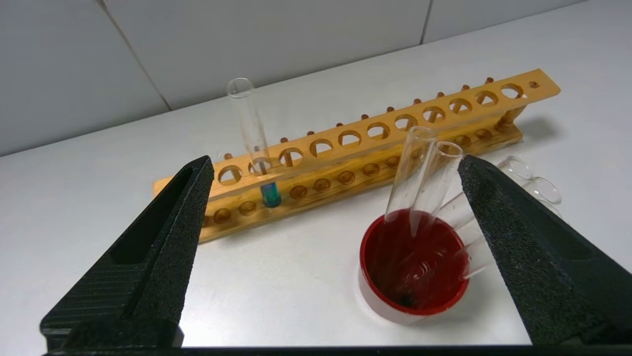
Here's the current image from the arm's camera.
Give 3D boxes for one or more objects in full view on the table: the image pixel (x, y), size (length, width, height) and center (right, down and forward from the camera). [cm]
red cup: [380, 242], [7.8, 7.5, 9.3], [7.6, 8.7, 27.8] cm

